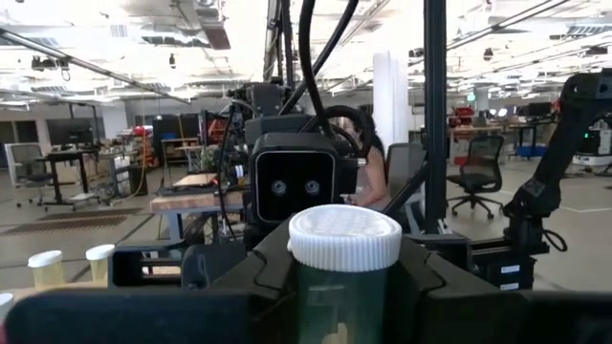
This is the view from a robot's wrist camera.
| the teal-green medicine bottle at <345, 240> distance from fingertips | 4 centimetres. |
